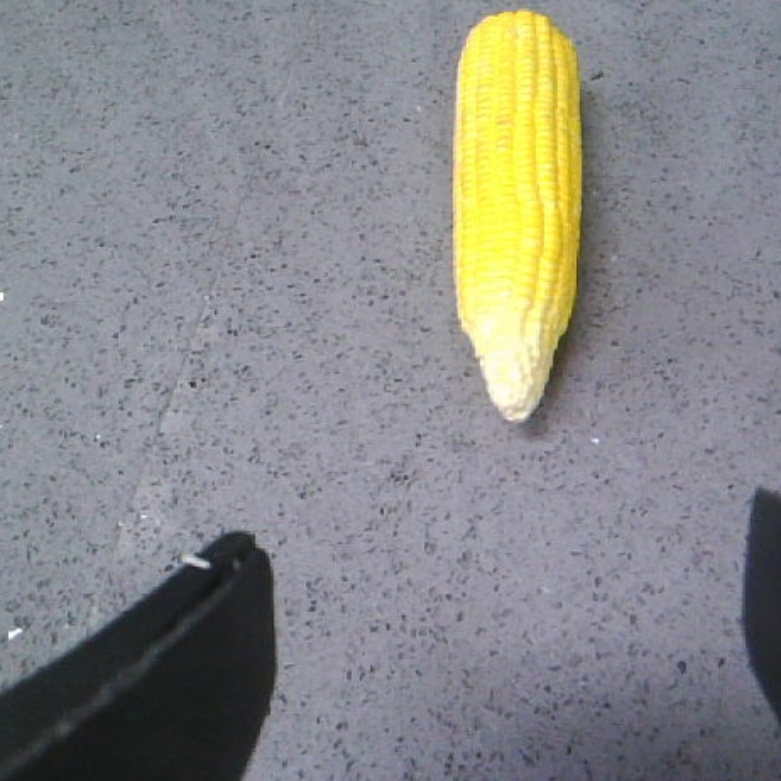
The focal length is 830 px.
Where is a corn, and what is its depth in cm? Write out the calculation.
Position in the image: (516, 93)
Opposite edges: (455, 215), (578, 215)
Span in pixels = 578 - 455 = 123 px
Physical span ≈ 4.4 cm
Depth = focal length · physical span / span in pixels = 830 · 4.4 / 123 = 29.7 cm
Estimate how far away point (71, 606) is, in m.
0.25
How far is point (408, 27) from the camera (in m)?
0.41
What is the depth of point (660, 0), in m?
0.43
